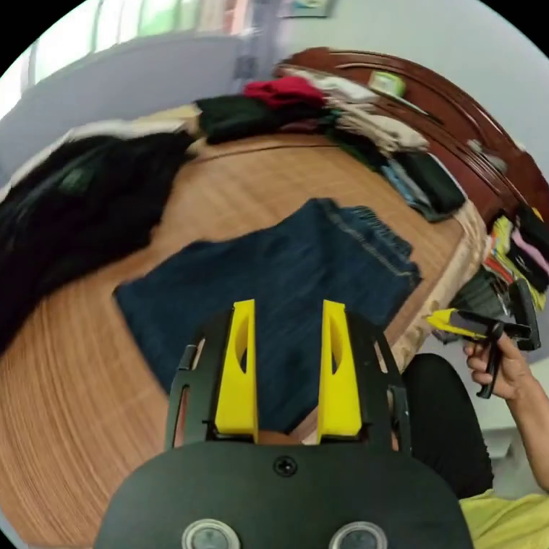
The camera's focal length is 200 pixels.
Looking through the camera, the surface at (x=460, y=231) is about 764 mm away.
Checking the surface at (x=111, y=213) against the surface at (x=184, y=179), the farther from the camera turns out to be the surface at (x=184, y=179).
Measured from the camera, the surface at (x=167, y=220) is 465 mm away.
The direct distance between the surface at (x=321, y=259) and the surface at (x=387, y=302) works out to 168 mm.
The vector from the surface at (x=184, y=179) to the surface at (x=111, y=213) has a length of 287 mm.
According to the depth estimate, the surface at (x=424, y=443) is 234 mm from the camera.
